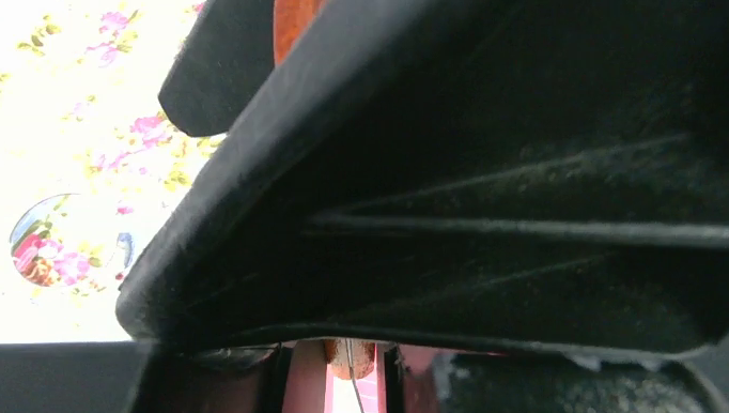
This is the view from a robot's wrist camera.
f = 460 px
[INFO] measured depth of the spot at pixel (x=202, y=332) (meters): 0.057
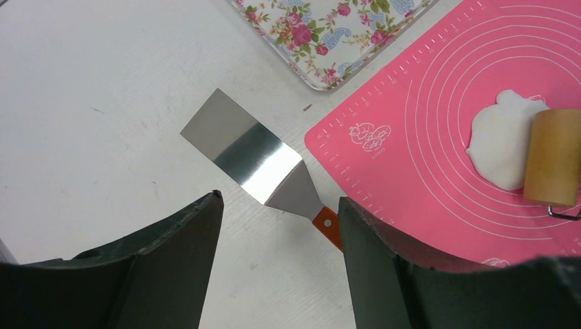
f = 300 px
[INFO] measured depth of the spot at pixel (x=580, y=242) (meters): 0.319
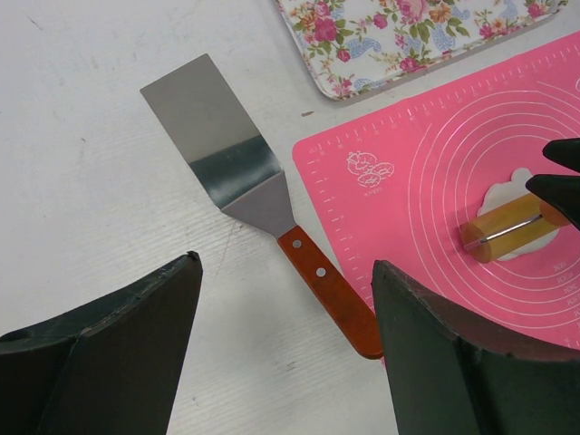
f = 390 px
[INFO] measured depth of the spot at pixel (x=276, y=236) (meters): 0.316
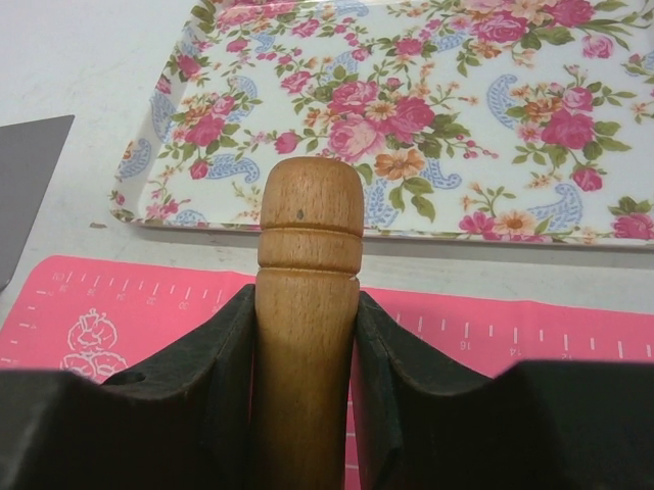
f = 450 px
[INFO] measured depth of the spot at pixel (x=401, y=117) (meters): 0.247
